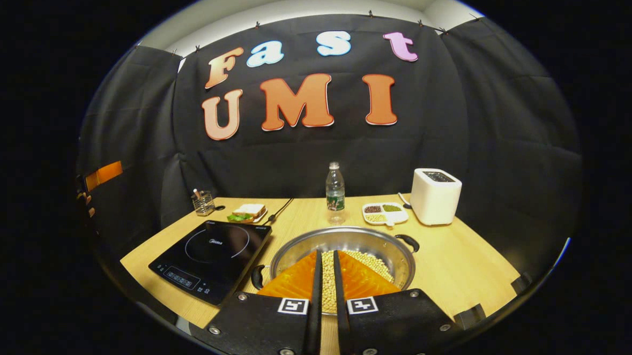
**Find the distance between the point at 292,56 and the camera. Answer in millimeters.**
698

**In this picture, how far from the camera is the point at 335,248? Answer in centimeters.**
39.3

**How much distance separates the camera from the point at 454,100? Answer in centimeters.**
64.3

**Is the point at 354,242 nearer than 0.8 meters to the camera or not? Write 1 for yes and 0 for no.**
1

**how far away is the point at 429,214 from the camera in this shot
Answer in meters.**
0.435

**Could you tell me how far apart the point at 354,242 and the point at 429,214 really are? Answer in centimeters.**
26.7

